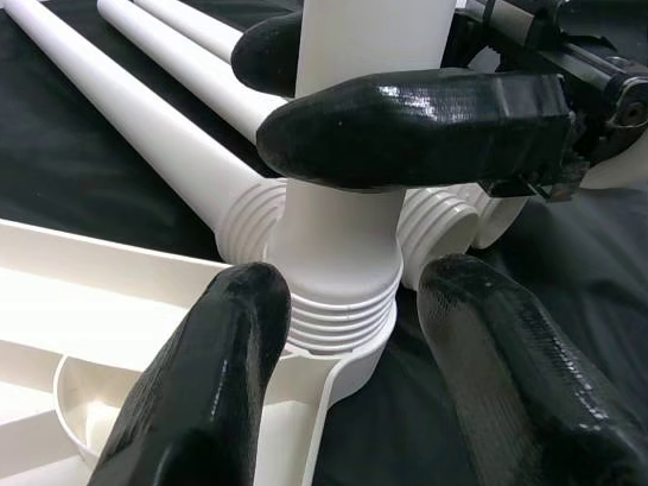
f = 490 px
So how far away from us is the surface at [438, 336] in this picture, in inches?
roughly 4 in
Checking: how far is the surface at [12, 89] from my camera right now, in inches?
roughly 16 in
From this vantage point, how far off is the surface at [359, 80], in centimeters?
roughly 10 cm
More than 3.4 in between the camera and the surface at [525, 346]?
no
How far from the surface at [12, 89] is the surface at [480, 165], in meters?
roughly 0.42 m
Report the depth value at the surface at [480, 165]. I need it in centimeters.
roughly 11 cm
